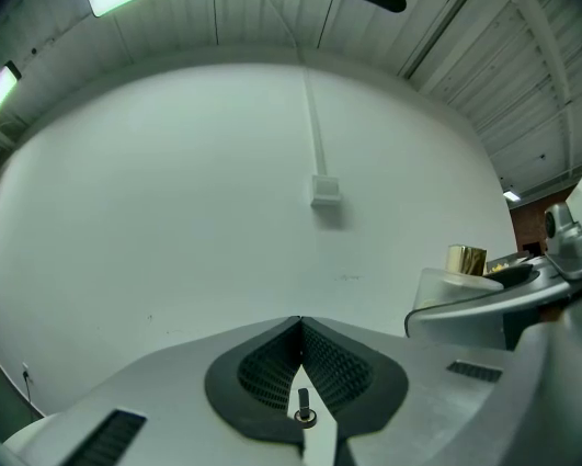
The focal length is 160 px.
### Camera-to-spot at (226, 90) range?
Options: 57.8 cm | 110.1 cm | 399.0 cm | 209.6 cm
57.8 cm

### What is the true 3D distance from the spot at (251, 208) to the small box located at (326, 189)?
Options: 22.2 cm | 48.3 cm | 104.8 cm | 10.2 cm
22.2 cm

### What is the depth value of the small box located at (326, 189)?
Options: 46.3 cm | 28.9 cm
46.3 cm

### Give the 3D distance separating the spot at (235, 315) and the spot at (226, 90).
Options: 87.4 cm | 49.4 cm
87.4 cm

### Which is the far one, the spot at (235, 315) or the spot at (371, 126)?
Options: the spot at (235, 315) | the spot at (371, 126)
the spot at (371, 126)

### how far the spot at (246, 286) from the spot at (296, 272)
Options: 14.1 cm | 23.6 cm | 8.4 cm | 5.0 cm
14.1 cm

### What's the depth to the spot at (287, 242)?
Options: 46.1 cm | 88.5 cm
46.1 cm

